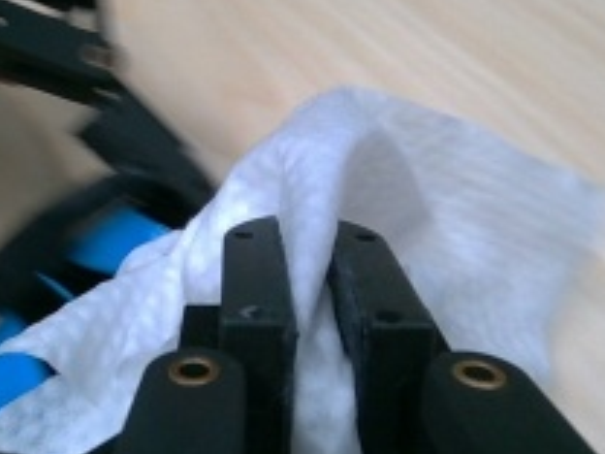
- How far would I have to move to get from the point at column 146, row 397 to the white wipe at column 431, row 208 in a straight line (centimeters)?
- 8 cm
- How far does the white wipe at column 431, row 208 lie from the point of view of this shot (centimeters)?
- 12 cm
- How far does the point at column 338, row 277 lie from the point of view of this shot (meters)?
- 0.09 m
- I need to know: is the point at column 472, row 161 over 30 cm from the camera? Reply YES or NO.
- NO
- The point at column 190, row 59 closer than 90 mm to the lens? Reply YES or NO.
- NO
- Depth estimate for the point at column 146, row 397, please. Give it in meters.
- 0.06 m
